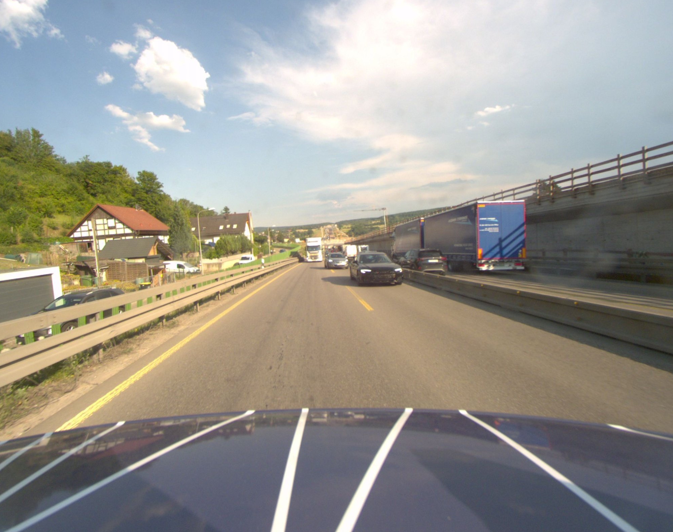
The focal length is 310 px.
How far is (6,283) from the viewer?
1387 cm

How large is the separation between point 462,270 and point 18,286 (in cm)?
2487

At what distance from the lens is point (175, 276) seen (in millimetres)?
26816

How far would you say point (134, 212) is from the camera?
44721 millimetres

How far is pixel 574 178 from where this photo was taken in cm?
1897

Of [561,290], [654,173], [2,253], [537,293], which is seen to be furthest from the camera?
[2,253]

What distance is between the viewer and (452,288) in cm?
1078

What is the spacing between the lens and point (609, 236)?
1863 centimetres

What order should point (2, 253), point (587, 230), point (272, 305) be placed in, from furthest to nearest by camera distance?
point (2, 253)
point (587, 230)
point (272, 305)

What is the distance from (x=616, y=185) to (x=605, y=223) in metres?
2.73

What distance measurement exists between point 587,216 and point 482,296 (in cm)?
1516

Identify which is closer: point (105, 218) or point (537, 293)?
point (537, 293)

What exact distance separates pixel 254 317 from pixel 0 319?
1565 centimetres

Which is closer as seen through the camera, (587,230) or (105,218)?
(587,230)

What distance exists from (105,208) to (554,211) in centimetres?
4890

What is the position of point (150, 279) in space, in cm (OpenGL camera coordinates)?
(-1485, -110, -2289)

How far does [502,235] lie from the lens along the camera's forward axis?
16825 mm

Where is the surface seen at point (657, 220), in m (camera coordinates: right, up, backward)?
(15.11, 2.20, -16.28)

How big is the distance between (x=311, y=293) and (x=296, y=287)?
2361 millimetres

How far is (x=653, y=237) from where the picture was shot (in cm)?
1651

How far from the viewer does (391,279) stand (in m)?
14.5

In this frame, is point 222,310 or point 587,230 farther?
point 587,230

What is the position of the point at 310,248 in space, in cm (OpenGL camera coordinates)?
(-474, 295, -5113)
